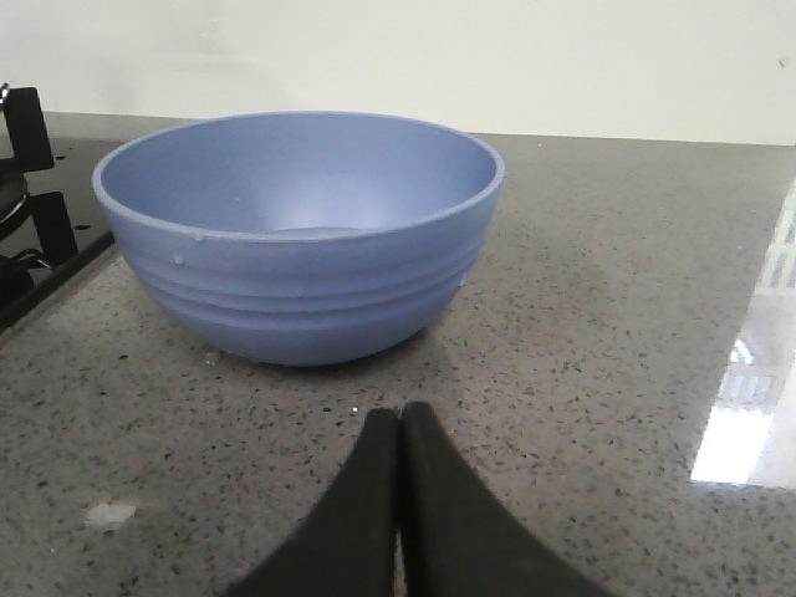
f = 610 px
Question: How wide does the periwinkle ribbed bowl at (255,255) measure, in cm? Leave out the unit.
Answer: 12.2

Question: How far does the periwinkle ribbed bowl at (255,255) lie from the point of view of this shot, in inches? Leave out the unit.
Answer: 6.7

